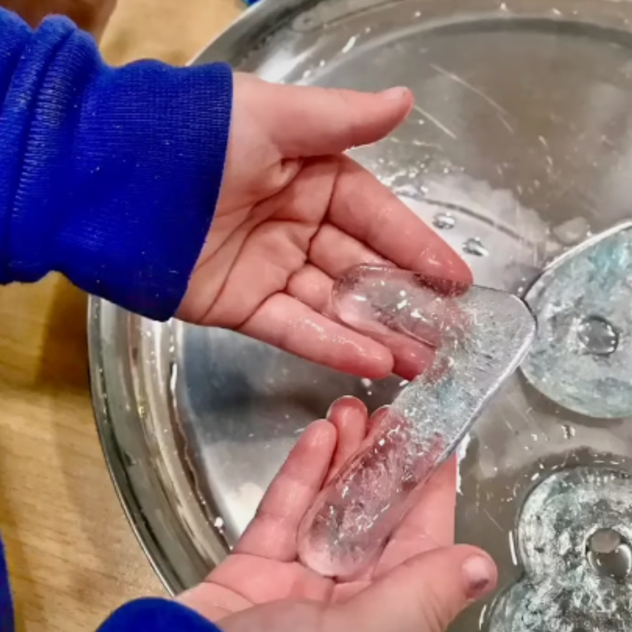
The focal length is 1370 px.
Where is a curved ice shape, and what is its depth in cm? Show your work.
Pixel: (417, 409)
Edges: (331, 574), (465, 288)
Size in pixels = √((465 − 331)² + (574 − 288)²) = 316 px
Real size ≈ 10.5 cm
Distance from the camera = focal length × real size ÷ size in pixels = 1370 × 10.5 ÷ 316 = 45.5 cm
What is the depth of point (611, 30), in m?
0.535
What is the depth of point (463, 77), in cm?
53.7
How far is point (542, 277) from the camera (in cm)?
51.0
